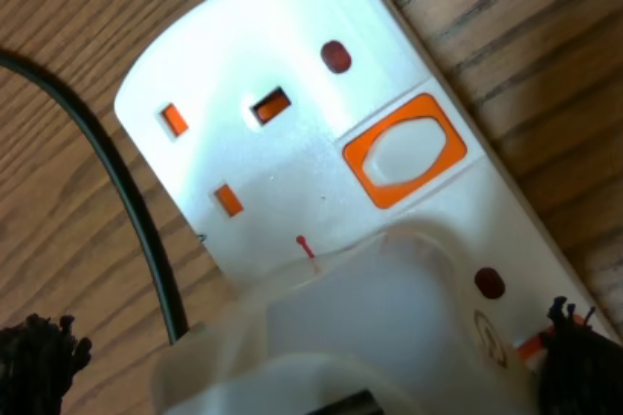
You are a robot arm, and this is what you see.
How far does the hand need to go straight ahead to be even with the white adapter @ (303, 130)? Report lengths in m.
0.025
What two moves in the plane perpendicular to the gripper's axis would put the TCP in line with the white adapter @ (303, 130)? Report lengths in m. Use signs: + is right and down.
[-0.001, -0.035]
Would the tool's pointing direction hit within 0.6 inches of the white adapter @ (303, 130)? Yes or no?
no
